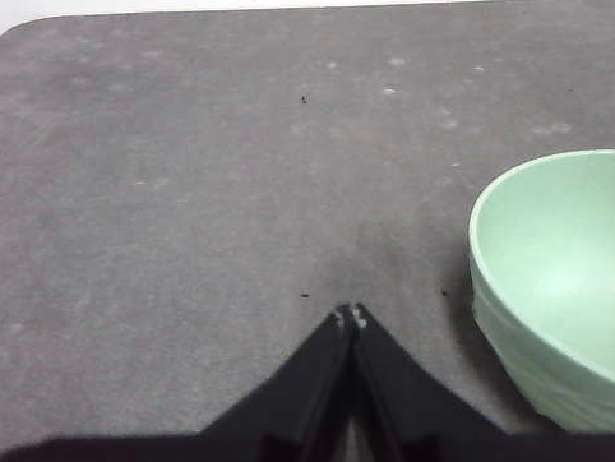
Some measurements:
Point (403, 400) — depth in millimeters?

Relative to the camera, point (403, 400) sits at a depth of 88mm.

Point (29, 198) — depth in millimeters?

Relative to the camera, point (29, 198) sits at a depth of 404mm.

Point (254, 102) — depth in millimeters?

Relative to the camera, point (254, 102) sits at a depth of 513mm.

Point (375, 461) — depth in millimeters?

Relative to the camera, point (375, 461) sits at a depth of 95mm.

Point (4, 97) — depth in millimeters?

Relative to the camera, point (4, 97) sits at a depth of 544mm.

Point (605, 259) — depth in millimeters?

Relative to the camera, point (605, 259) sits at a depth of 282mm.

